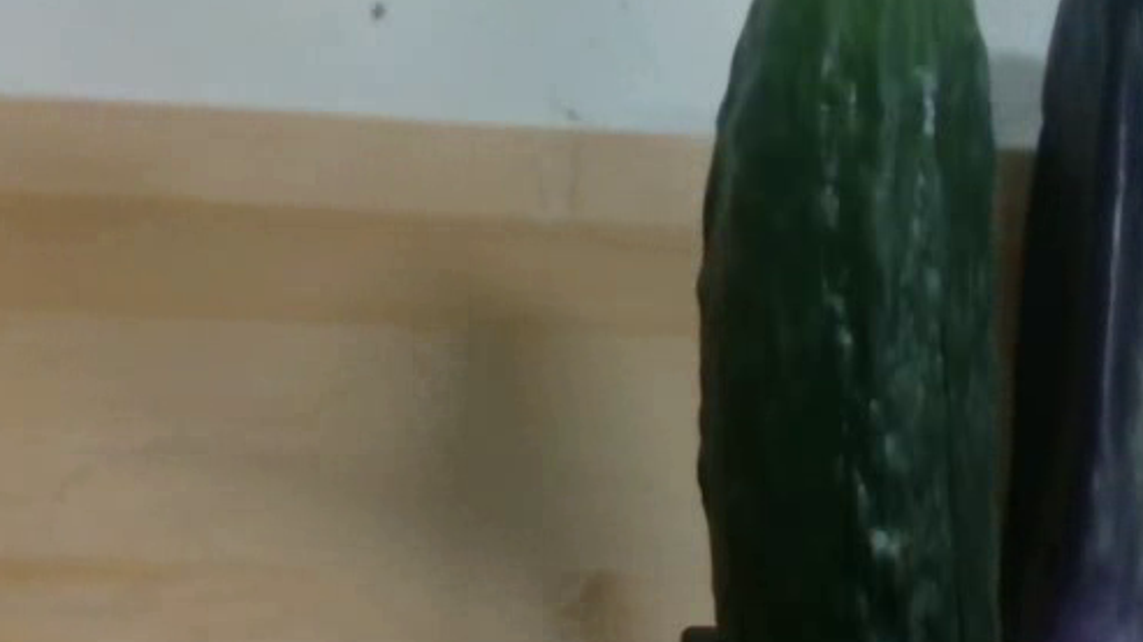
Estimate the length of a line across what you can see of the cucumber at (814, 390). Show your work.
Actual size ≈ 3.1 cm
Opposite edges: (701, 390), (998, 390)
Size in the image = 998 − 701 = 297 px
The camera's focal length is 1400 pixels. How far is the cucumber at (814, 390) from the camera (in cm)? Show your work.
Distance from the camera = focal length × actual size / size in the image = 1400 × 3.1 / 297 = 14.6 cm
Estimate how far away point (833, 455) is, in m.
0.14
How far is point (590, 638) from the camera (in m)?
0.27
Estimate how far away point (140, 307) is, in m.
0.28
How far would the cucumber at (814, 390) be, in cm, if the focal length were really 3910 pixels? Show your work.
Distance from the camera = focal length × actual size / size in the image = 3910 × 3.1 / 297 = 40.8 cm
